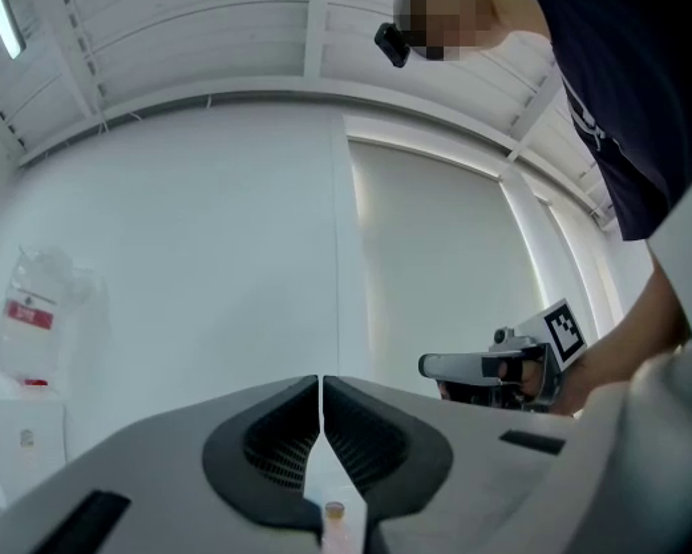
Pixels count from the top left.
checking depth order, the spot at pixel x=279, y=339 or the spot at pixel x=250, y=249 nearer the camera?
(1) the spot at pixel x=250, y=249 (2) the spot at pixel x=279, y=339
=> 2
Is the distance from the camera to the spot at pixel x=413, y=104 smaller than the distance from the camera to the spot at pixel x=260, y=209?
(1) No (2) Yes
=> 1
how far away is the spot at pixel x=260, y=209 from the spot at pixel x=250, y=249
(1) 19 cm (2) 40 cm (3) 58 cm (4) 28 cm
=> 1
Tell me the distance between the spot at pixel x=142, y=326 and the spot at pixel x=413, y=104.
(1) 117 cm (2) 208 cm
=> 2
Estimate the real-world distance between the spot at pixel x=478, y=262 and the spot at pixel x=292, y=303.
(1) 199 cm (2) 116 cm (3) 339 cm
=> 2
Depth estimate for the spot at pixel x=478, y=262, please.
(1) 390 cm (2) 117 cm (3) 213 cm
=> 2
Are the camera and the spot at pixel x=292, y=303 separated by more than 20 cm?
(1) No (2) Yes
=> 2
